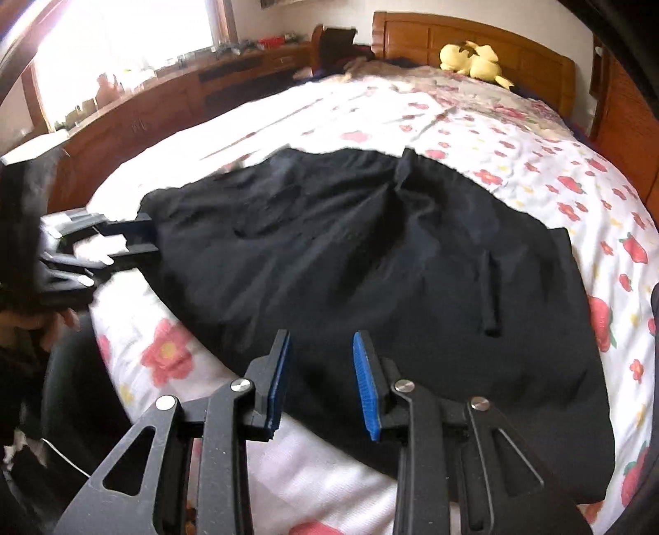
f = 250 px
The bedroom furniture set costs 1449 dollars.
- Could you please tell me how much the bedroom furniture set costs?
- The bedroom furniture set costs 1449 dollars.
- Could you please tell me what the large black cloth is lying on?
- On the bed.
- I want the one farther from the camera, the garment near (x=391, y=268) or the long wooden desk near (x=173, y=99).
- the long wooden desk
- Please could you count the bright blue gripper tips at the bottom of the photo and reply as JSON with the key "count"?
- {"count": 2}
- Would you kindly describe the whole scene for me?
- A black piece of cloth is spread out over a bed with a white cover patterned with red flowers and strawberries. A yellow plush toy rests near the wooden headboard, and wooden furniture runs below a bright window on the left. Dark gripper jaws reach in from the bottom, and another gripper is visible at the left edge near a hand.
